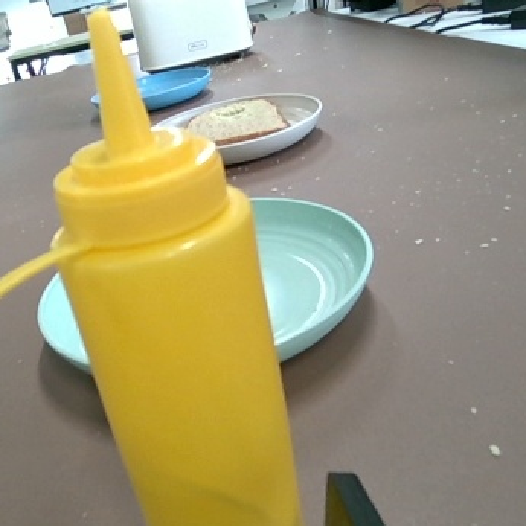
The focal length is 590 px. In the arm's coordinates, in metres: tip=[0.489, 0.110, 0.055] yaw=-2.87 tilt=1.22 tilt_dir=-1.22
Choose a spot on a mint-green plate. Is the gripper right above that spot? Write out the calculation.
Mint-green plate: at (314, 250)
Going straight down, the gripper lands at: (160, 484)
Gap right in the image ≈ 0.077 m
Gap up in the image ≈ 0.221 m
Image right, in the arm's axes = (cos(yaw), sin(yaw)) = (cos(-2.87), sin(-2.87)) = (-0.963, -0.268)
Image up, in the arm's axes = (-sin(yaw), cos(yaw)) = (0.268, -0.963)
Move = gap right × image right + gap up × image up = 0.077 × (-0.963, -0.268) + 0.221 × (0.268, -0.963) = (-0.015, -0.233) m
Goal = tip + move = (0.489, 0.110) + (-0.015, -0.233) = (0.474, -0.123) m
Distance to move = √((-0.015)² + (-0.233)²) = 0.233 m
Lined up (within 0.02 m)? 0.233 ≥ 0.02, so no
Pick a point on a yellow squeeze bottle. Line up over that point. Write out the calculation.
Yellow squeeze bottle: at (166, 282)
Going straight down, the gripper lands at: (160, 484)
Gap right in the image ≈ 0.019 m
Gap up in the image ≈ -0.010 m (measured parallel to the ground, though from here the point appears above the landing spot)
Image right, in the arm's axes = (cos(yaw), sin(yaw)) = (cos(-2.87), sin(-2.87)) = (-0.963, -0.268)
Image up, in the arm's axes = (-sin(yaw), cos(yaw)) = (0.268, -0.963)
Move = gap right × image right + gap up × image up = 0.019 × (-0.963, -0.268) + (-0.010) × (0.268, -0.963) = (-0.021, 0.005) m
Goal = tip + move = (0.489, 0.110) + (-0.021, 0.005) = (0.468, 0.115) m
Distance to move = √((-0.021)² + 0.005²) = 0.022 m
Lined up before moving (within 0.02 m)? 0.022 ≥ 0.02, so no
